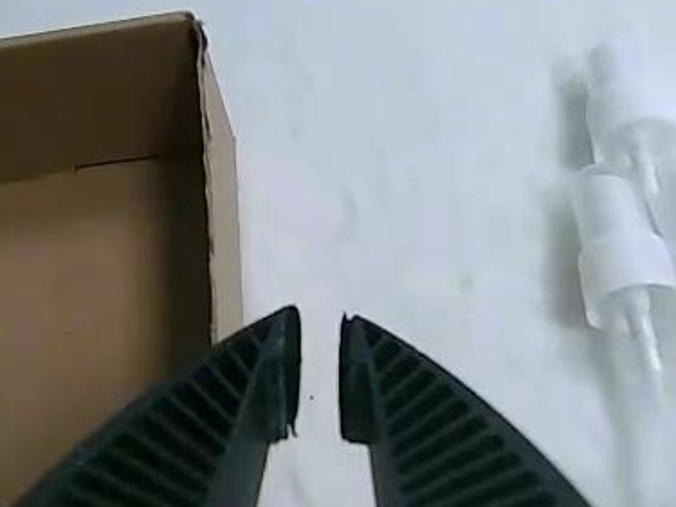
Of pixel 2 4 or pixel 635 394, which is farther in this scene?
pixel 2 4

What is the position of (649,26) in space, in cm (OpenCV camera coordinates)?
(11.2, -8.2, 29.1)

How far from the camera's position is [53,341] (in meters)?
0.249

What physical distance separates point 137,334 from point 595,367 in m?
0.134

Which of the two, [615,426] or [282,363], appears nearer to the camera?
[282,363]

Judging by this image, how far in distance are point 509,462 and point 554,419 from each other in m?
0.121

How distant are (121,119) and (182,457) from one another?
6.87 inches

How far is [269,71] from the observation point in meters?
0.298

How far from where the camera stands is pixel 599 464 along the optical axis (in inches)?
8.10

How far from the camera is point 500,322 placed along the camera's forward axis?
0.766 ft

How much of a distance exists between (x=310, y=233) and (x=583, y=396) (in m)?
0.093

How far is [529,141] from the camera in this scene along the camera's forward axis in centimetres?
26.9

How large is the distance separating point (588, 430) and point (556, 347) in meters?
0.026

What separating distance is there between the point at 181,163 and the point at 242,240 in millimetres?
45

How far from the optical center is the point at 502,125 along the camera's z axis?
0.897 ft

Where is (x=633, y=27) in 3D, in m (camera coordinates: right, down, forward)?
(0.107, -0.082, 0.292)

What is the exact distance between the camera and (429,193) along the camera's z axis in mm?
260

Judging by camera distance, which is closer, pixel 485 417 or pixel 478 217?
pixel 485 417

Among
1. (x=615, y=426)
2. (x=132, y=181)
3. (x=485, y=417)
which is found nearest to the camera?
(x=485, y=417)

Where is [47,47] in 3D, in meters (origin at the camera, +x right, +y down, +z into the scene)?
(-0.080, -0.057, 0.225)

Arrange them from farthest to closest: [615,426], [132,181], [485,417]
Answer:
[132,181], [615,426], [485,417]

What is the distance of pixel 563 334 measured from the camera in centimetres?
22.9

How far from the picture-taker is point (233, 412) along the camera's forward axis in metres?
0.114
